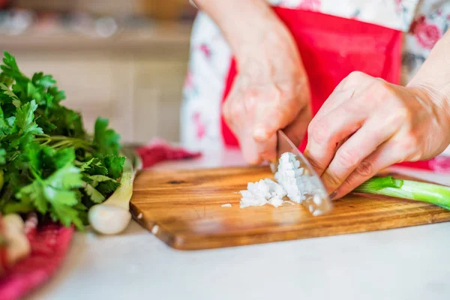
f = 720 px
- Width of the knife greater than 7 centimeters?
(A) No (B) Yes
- (A) No
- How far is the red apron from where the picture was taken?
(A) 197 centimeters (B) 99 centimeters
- (B) 99 centimeters
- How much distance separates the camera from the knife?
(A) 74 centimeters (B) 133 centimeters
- (A) 74 centimeters
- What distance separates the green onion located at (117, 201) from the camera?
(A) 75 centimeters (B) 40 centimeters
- (A) 75 centimeters
